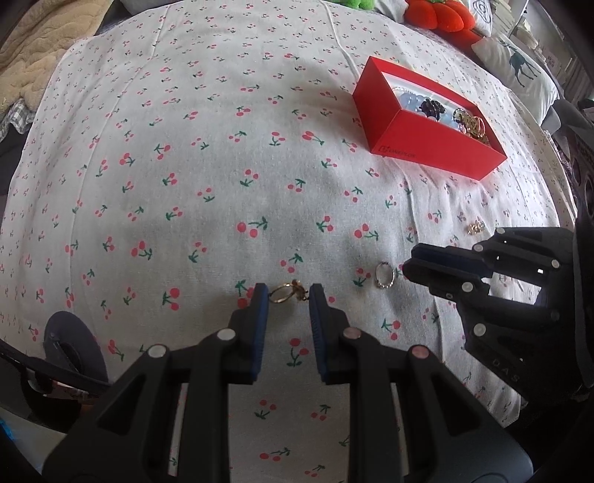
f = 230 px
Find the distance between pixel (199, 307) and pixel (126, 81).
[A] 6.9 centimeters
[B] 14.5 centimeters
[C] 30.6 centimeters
[C]
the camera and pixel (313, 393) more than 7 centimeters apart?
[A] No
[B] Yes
[B]
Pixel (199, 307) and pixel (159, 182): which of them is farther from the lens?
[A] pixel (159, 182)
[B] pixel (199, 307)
[A]
